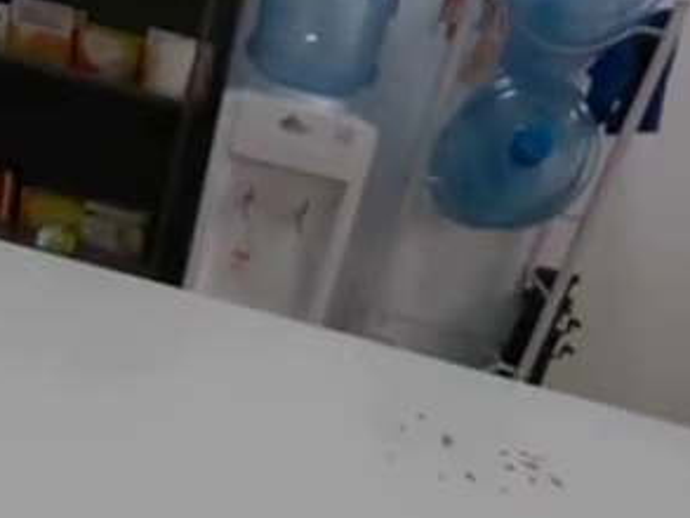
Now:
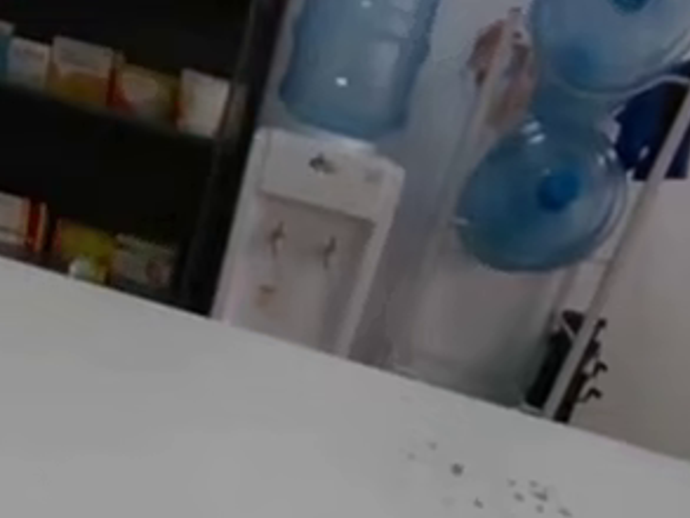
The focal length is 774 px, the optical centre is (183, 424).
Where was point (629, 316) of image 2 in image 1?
[601, 271]
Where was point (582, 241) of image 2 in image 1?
[555, 196]
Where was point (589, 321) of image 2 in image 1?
[563, 277]
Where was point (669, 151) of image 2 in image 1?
[641, 104]
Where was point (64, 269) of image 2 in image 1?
[32, 240]
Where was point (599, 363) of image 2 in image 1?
[572, 320]
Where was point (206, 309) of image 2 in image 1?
[178, 279]
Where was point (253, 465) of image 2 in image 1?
[238, 446]
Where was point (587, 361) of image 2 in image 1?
[560, 318]
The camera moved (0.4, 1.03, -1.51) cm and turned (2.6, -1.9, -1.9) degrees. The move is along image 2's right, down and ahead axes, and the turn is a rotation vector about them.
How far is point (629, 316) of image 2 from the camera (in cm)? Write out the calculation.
Same point in image 1: (601, 271)
Lens distortion: small
Without the rotation = (601, 271) rotated by (-2.6, 1.9, 1.9) degrees = (636, 319)
Shift in x = 636 - 629 = 7 px, too small to triangulate
Estimated depth ≈ 179.8 cm
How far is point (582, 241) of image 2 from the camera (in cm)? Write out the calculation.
Same point in image 1: (555, 196)
Lens distortion: small
Without the rotation = (555, 196) rotated by (-2.6, 1.9, 1.9) degrees = (589, 243)
Shift in x = 589 - 582 = 7 px, too small to triangulate
Estimated depth ≈ 137.2 cm
